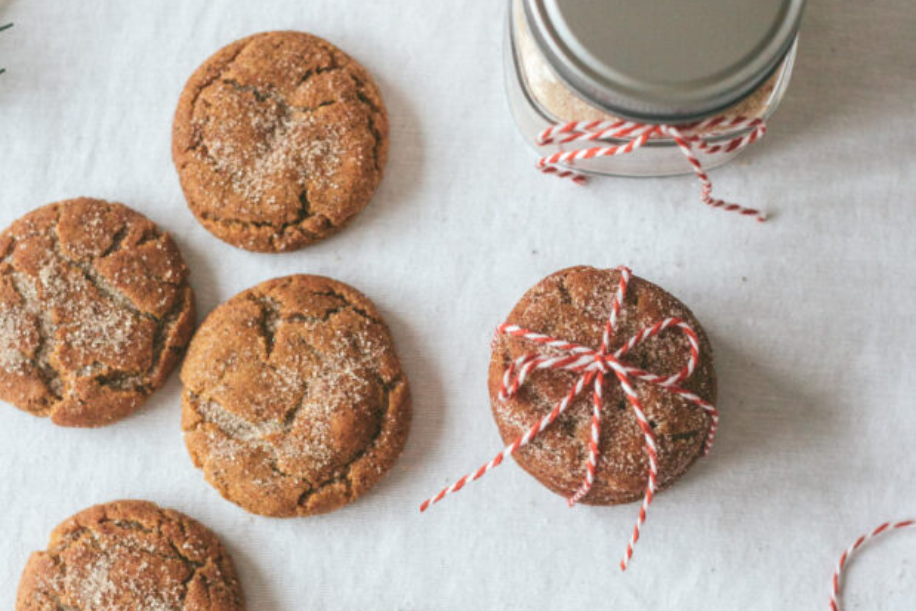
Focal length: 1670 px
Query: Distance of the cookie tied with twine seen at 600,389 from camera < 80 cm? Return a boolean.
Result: true
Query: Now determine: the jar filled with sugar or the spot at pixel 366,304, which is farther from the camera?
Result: Probably the spot at pixel 366,304.
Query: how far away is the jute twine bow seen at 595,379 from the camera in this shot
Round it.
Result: About 49 cm from the camera.
